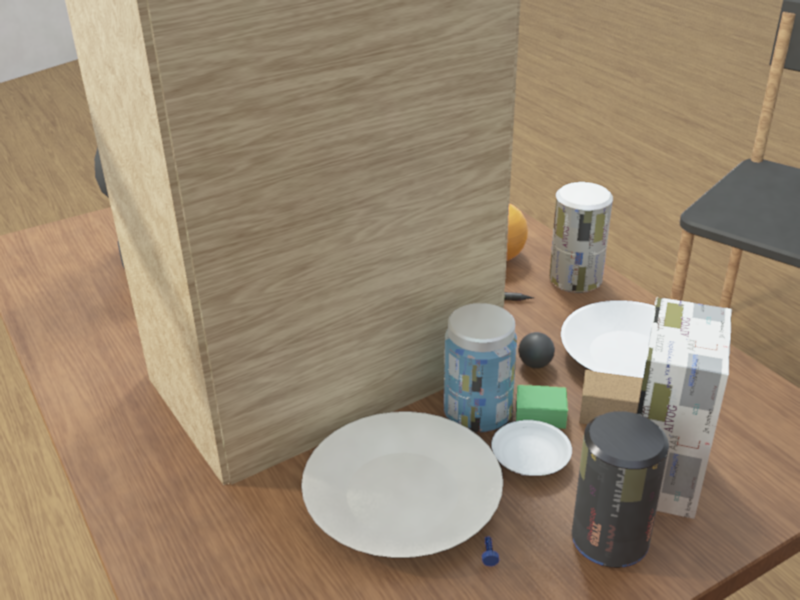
[INFO] the jar at column 480, row 367 depth (from camera): 33.1 inches
[INFO] pixel column 473, row 240 camera depth: 34.3 inches
[INFO] the box at column 685, row 393 camera distance: 28.5 inches
[INFO] the ball at column 536, row 350 camera distance: 37.4 inches
[INFO] farther item, pixel column 511, row 131 vs the can at column 618, row 488: Pixel column 511, row 131
